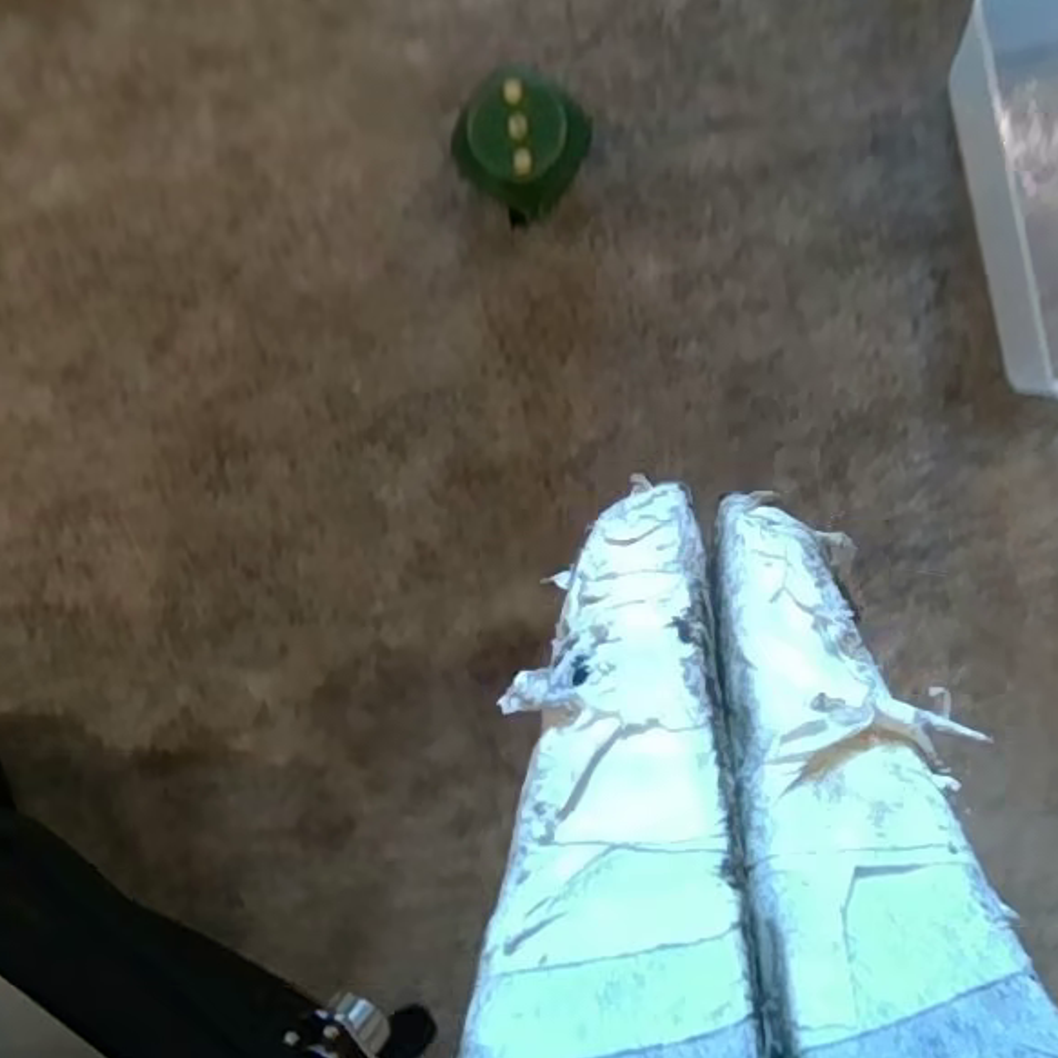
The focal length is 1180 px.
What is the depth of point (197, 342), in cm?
58.2
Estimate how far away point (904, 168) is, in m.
0.571
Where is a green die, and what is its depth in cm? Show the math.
Pixel: (520, 131)
Edge pixels: (473, 95), (569, 186)
Size in the image = sqrt((569 - 473)**2 + (186 - 95)**2) = 132 px
Real size ~ 5.8 cm
Depth = focal length * real size / size in the image = 1180 * 5.8 / 132 = 51.8 cm
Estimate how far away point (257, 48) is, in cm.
56.9
